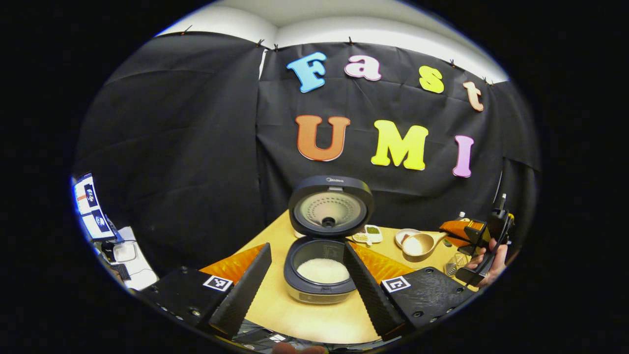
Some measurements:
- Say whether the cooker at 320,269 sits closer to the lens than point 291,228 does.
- yes
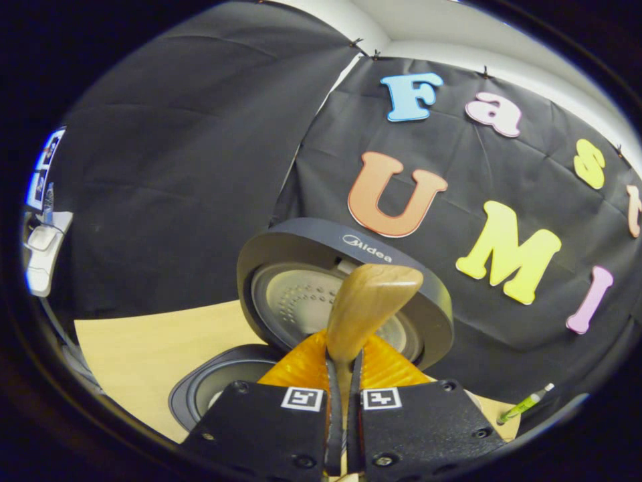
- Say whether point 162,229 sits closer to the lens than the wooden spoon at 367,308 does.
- no
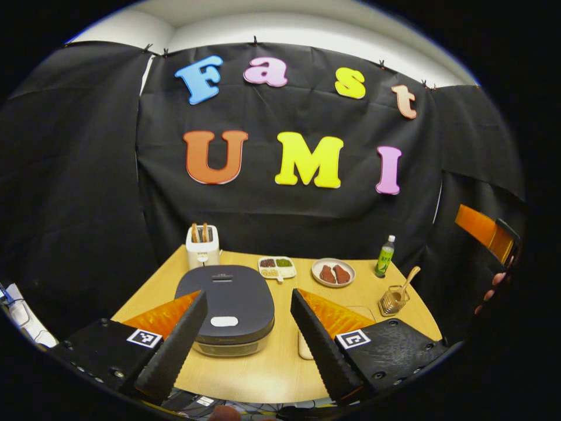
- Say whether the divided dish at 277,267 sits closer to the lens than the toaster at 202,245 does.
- no
